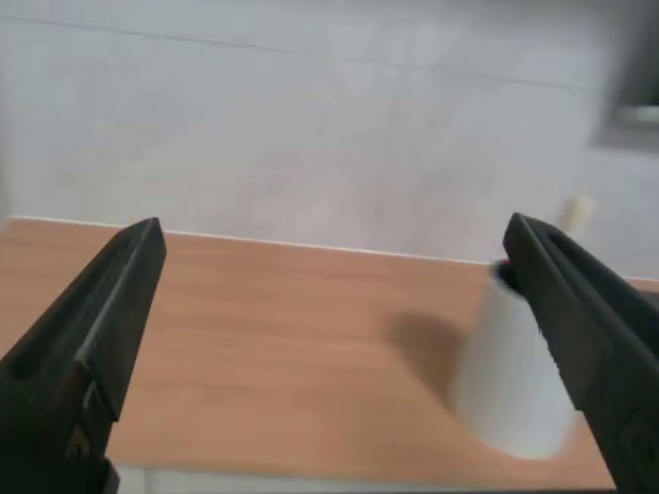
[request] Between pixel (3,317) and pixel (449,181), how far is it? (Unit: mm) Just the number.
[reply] 861
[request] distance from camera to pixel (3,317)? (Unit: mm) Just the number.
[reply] 644
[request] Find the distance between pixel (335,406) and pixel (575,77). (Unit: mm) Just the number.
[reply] 815
